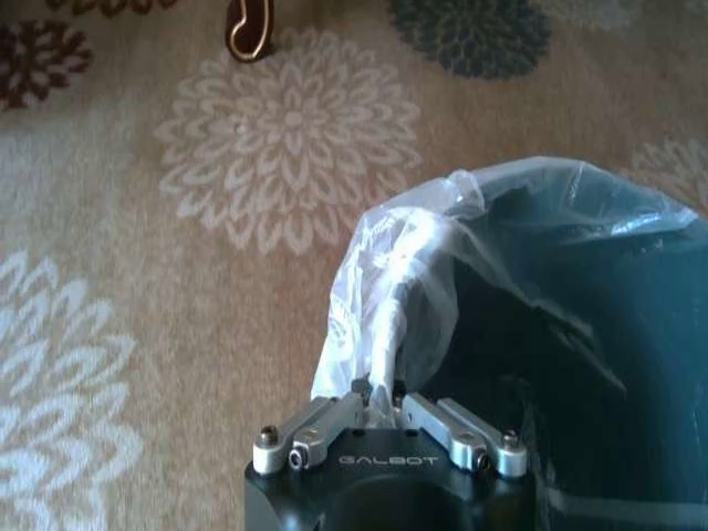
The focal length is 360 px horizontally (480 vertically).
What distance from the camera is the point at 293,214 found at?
0.536m

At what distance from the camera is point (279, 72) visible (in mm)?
683

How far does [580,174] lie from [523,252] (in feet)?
0.145

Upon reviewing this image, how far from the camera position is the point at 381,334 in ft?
0.551

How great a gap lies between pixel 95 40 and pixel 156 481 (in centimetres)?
66.8

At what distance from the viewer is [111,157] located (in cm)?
56.5

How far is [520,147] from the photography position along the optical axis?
2.073 ft

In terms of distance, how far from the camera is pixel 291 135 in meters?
0.610

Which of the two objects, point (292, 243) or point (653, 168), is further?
point (653, 168)

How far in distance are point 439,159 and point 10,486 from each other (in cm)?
62.8

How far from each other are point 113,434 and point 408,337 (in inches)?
14.76

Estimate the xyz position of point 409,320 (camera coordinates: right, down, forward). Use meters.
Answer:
(0.026, 0.020, 0.180)

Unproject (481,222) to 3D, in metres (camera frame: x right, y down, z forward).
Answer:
(0.070, -0.019, 0.200)

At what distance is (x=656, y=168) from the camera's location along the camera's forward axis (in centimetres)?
62.6

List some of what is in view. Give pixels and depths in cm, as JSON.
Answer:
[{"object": "table leg", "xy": [249, 27], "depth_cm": 65.2}]

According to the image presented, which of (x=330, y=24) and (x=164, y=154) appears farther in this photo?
(x=330, y=24)

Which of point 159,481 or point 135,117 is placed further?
point 135,117

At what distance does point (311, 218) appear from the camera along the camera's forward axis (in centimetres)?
53.5
